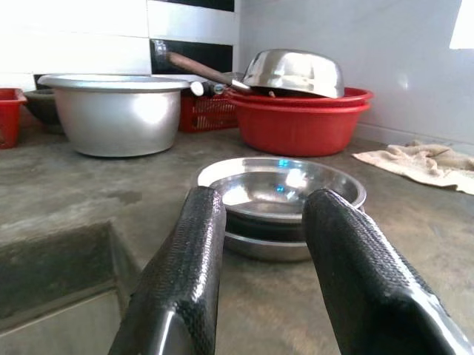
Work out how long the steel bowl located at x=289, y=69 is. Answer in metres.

About 0.173 metres.

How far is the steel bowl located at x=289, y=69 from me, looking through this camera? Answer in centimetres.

I'd estimate 52.9 centimetres.

